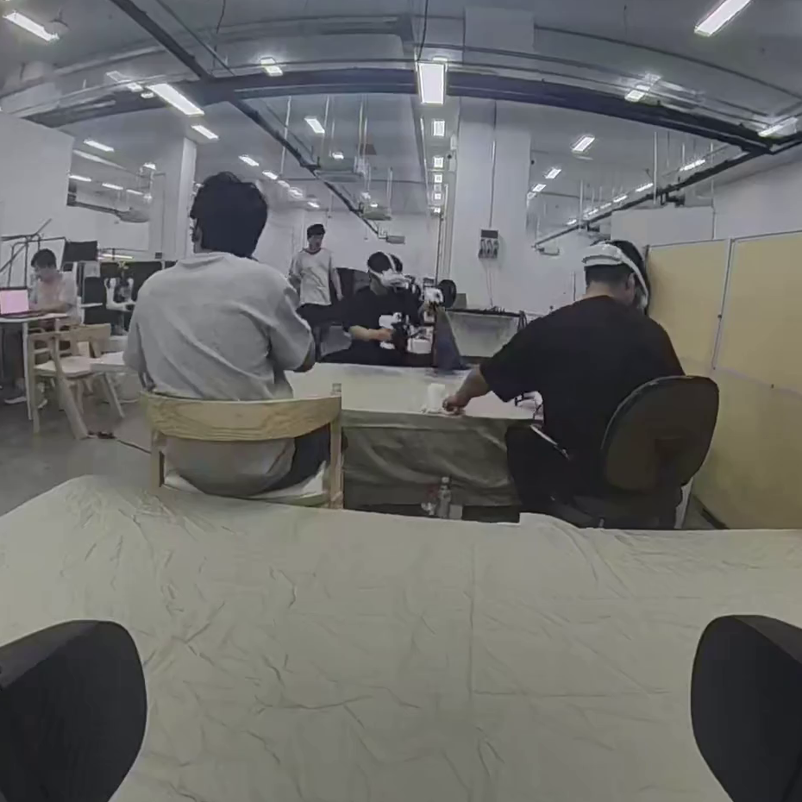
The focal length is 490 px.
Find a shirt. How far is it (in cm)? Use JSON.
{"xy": [593, 349], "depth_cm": 138.7}
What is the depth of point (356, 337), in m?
3.019
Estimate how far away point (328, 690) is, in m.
0.535
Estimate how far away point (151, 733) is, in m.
0.410
